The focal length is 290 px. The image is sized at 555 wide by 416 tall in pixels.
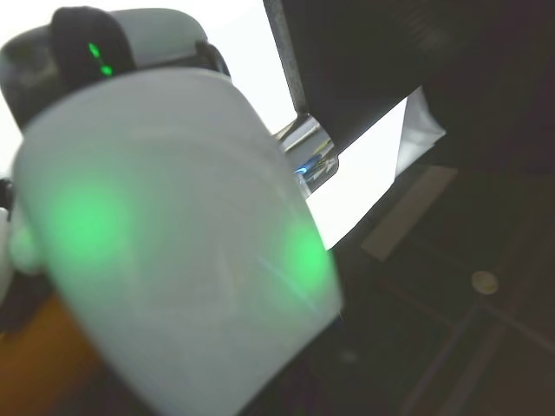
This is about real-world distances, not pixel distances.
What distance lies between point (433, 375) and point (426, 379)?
5.3 centimetres

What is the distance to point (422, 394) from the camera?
75.09 inches

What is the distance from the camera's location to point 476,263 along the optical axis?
2.126m

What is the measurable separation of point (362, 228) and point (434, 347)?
0.994 meters

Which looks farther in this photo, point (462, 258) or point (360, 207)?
point (462, 258)

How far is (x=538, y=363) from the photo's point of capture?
5.941 ft

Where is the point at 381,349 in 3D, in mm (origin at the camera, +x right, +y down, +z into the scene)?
(699, 871, 2135)

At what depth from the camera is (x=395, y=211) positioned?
2209 millimetres

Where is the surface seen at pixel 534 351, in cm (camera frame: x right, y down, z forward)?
(162.4, 77.9, 183.6)

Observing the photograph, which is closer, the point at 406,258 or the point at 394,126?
the point at 394,126

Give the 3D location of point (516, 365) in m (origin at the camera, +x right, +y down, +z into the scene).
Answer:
(1.500, 0.869, 1.832)

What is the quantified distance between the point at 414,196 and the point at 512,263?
2.807 feet

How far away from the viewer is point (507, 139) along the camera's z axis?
811 millimetres

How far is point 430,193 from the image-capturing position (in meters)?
2.229

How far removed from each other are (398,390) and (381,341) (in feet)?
1.118

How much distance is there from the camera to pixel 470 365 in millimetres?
1897

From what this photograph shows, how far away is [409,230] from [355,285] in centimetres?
59.2

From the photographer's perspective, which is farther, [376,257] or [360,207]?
[376,257]

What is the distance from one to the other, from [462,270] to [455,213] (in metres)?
0.474

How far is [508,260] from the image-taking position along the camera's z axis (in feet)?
6.757

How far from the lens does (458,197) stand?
7.679 ft
